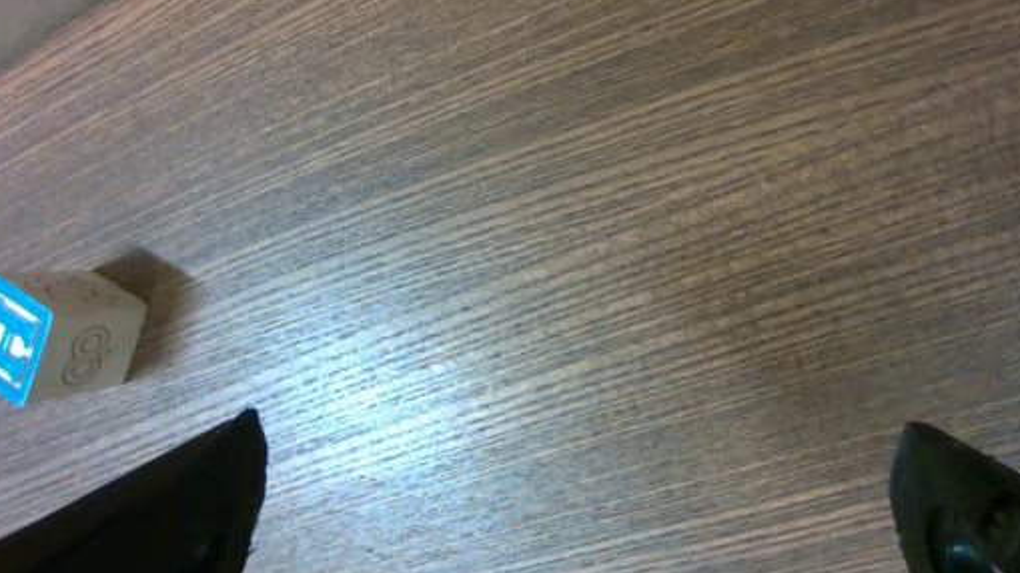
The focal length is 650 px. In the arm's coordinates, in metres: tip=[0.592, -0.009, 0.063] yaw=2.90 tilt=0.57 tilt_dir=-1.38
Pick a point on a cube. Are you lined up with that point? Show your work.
Cube: pixel (57, 323)
Going straight down, the gripper lands at: (652, 377)
Error right in the picture ≈ -0.160 m
Error up in the picture ≈ 0.010 m
Picture right, in the arm's axes = (cos(yaw), sin(yaw)) = (cos(2.90), sin(2.90)) = (-0.971, 0.239)
Picture up, in the arm's axes = (-sin(yaw), cos(yaw)) = (-0.239, -0.971)
Move = error right × picture right + error up × picture up = -0.160 × (-0.971, 0.239) + 0.010 × (-0.239, -0.971) = (0.153, -0.048) m
Target = tip + move = (0.592, -0.009) + (0.153, -0.048) = (0.745, -0.057) m
Distance to move = √(0.153² + (-0.048)²) = 0.160 m
Lined up (within 0.02 m)? 0.160 ≥ 0.02, so no
